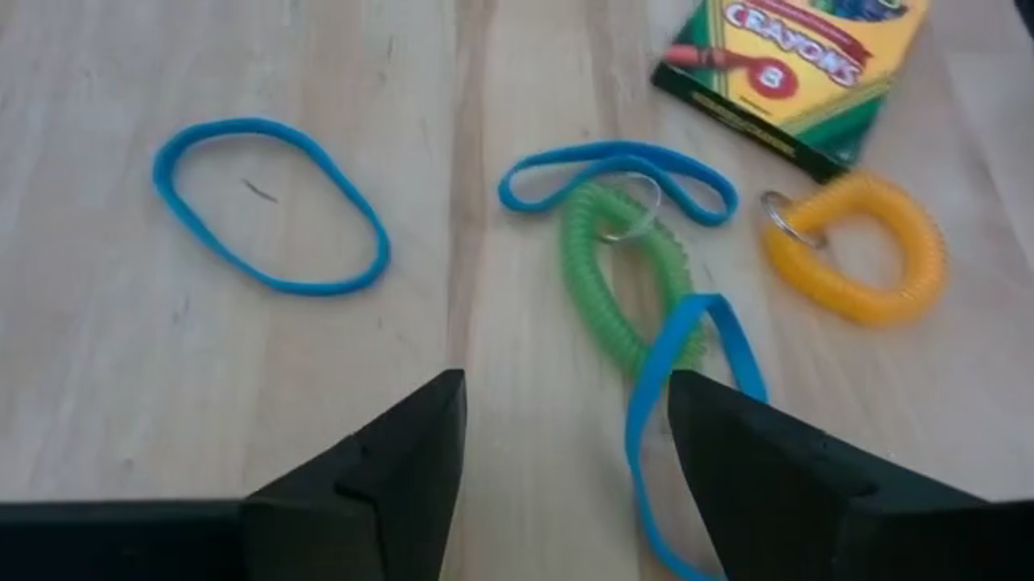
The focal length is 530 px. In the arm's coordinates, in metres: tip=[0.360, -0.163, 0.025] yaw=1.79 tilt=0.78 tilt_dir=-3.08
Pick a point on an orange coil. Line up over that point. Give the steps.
Orange coil: pixel (860, 194)
Going straight down, the gripper lands at: (541, 417)
Error right in the image ≈ 0.104 m
Error up in the image ≈ 0.070 m
Image right, in the arm's axes = (cos(yaw), sin(yaw)) = (cos(1.79), sin(1.79)) = (-0.217, 0.976)
Image up, in the arm's axes = (-sin(yaw), cos(yaw)) = (-0.976, -0.217)
Move = error right * image right + error up * image up = 0.104 * (-0.217, 0.976) + 0.070 * (-0.976, -0.217) = (-0.091, 0.086) m
New position = tip + move = (0.360, -0.163) + (-0.091, 0.086) = (0.269, -0.077) m
Length of the move = sqrt((-0.091)^2 + 0.086^2) = 0.125 m
Lined up before moving (within 0.02 m)? 0.125 >= 0.02, so no
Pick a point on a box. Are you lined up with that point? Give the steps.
Box: pixel (784, 65)
Going straight down, the gripper lands at: (541, 417)
Error right in the image ≈ 0.085 m
Error up in the image ≈ 0.118 m
Image right, in the arm's axes = (cos(yaw), sin(yaw)) = (cos(1.79), sin(1.79)) = (-0.217, 0.976)
Image up, in the arm's axes = (-sin(yaw), cos(yaw)) = (-0.976, -0.217)
Move = error right * image right + error up * image up = 0.085 * (-0.217, 0.976) + 0.118 * (-0.976, -0.217) = (-0.134, 0.057) m
New position = tip + move = (0.360, -0.163) + (-0.134, 0.057) = (0.226, -0.106) m
Length of the move = sqrt((-0.134)^2 + 0.057^2) = 0.146 m
Lined up (within 0.02 m)? 0.146 >= 0.02, so no
